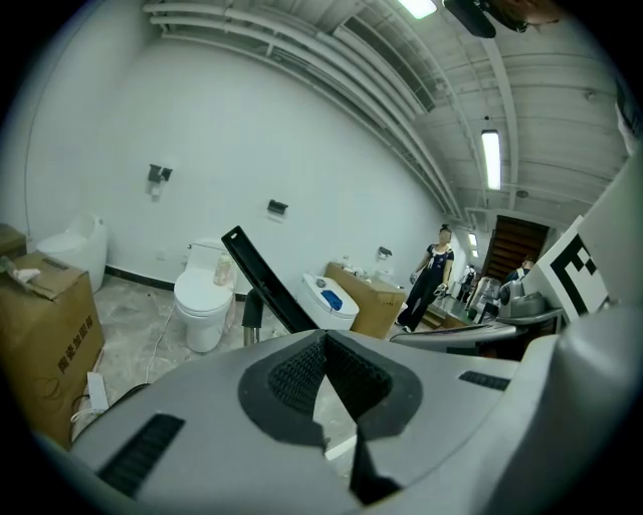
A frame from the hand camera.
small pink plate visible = no
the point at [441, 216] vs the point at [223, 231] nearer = the point at [223, 231]
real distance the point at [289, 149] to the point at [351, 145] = 2.5 ft
